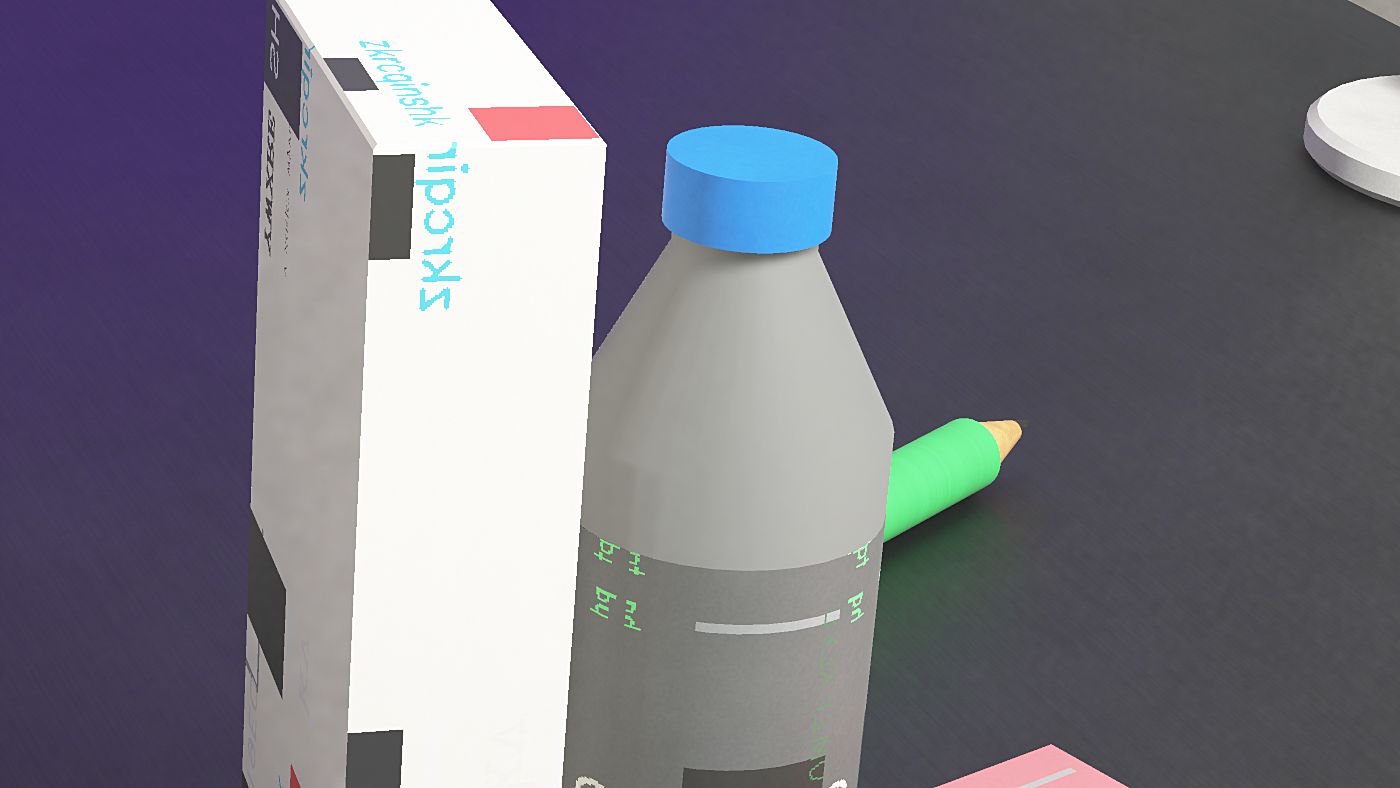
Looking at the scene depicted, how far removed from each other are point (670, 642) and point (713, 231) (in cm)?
7.3

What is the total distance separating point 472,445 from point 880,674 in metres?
0.238

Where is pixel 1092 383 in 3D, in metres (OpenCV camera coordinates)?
(0.107, -0.003, 0.988)

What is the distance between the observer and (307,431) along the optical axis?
0.635 m

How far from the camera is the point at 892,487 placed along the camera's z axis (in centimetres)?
87.2

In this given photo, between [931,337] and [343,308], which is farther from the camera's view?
[931,337]

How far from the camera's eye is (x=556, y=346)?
23.42 inches

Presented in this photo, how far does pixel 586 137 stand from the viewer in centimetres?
58.3

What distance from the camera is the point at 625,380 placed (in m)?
0.633

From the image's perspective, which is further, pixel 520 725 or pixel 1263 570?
pixel 1263 570

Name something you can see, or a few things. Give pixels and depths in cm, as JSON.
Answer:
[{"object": "bottle", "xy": [730, 493], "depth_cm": 62.5}]

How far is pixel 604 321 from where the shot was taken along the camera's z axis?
100.3cm

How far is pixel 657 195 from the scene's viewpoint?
110.2 centimetres

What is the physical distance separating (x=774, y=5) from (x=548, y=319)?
72.1 cm

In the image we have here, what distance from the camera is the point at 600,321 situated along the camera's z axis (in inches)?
39.47

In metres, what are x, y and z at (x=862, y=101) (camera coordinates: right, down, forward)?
(0.054, -0.097, 1.204)

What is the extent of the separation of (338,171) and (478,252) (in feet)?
0.103

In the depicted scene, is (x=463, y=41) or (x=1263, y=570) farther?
(x=1263, y=570)
